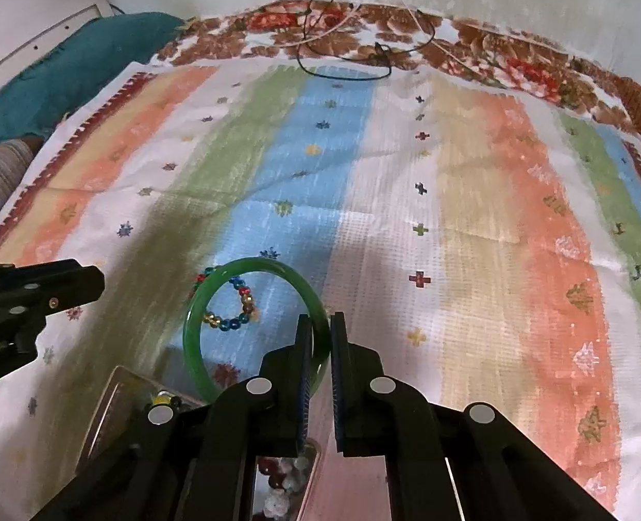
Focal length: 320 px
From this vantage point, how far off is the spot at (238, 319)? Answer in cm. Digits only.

26.0

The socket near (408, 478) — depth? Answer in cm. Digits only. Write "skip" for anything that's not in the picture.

skip

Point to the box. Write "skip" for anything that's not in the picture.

(121, 397)

